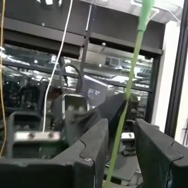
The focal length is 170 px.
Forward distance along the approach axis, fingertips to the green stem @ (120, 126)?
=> 1.8 in in the pointing direction.
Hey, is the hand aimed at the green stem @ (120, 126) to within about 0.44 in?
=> nope
